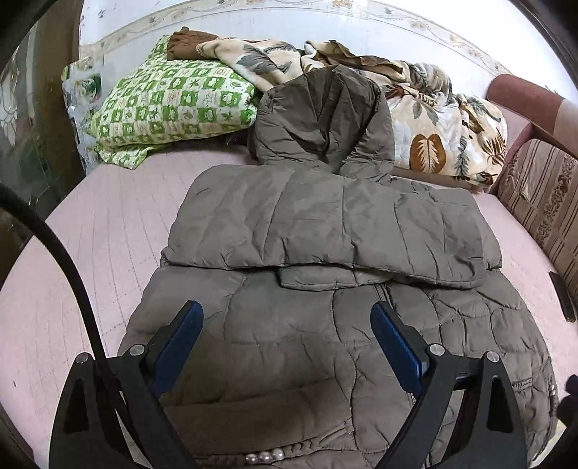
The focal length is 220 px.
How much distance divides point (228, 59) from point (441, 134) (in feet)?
1.86

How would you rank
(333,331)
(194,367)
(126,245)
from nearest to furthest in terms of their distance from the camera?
(194,367), (333,331), (126,245)

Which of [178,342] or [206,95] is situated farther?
[206,95]

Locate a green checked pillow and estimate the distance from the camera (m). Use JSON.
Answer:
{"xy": [173, 105], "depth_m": 0.377}

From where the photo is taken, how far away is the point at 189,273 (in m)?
0.21

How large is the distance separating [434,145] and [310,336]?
0.57 metres

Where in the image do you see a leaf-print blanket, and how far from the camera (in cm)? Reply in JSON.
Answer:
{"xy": [434, 119], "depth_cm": 44.3}

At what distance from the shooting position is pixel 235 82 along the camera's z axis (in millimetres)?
374

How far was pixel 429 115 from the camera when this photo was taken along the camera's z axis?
44.6 centimetres

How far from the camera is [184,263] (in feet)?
0.70

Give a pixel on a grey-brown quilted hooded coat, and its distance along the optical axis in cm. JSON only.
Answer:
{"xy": [325, 325], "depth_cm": 18.2}

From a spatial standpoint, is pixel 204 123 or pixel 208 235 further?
pixel 204 123

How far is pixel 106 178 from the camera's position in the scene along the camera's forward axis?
1.380 ft

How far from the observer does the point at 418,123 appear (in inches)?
17.67

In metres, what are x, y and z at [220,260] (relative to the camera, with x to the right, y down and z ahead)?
(-0.065, 0.020, 0.207)

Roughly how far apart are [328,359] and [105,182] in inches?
24.00

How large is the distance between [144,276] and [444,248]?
1.217ft

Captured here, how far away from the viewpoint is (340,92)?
0.34m

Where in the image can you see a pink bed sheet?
(90, 253)

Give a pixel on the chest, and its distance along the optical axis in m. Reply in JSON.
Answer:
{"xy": [289, 312], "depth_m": 0.186}

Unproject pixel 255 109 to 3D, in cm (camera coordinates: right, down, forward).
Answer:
(-7.3, -29.8, 43.8)

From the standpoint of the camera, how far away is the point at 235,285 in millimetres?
205
